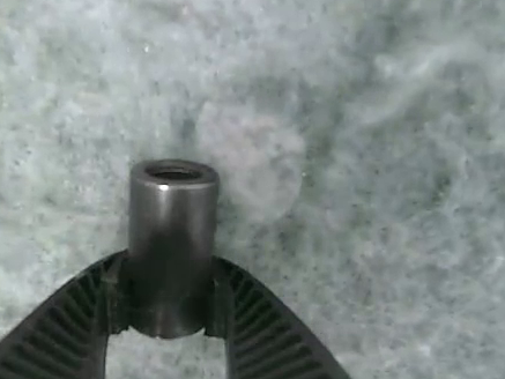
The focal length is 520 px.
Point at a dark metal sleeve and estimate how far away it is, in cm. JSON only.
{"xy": [173, 192], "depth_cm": 10.7}
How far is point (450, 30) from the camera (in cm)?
12.6
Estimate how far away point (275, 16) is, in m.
0.125
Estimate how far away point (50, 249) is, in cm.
13.1
